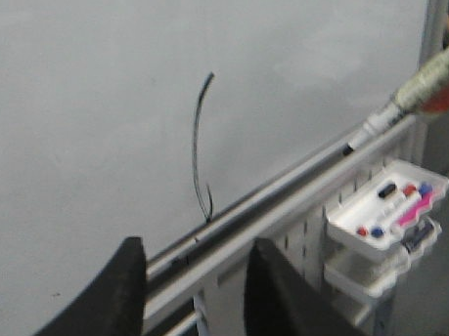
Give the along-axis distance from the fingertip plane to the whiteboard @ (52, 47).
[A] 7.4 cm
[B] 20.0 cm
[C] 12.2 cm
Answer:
[B]
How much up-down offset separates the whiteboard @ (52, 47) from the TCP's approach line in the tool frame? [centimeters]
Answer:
up 1.8 cm
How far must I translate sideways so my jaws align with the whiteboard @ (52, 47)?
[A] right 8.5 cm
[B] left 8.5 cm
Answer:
[B]
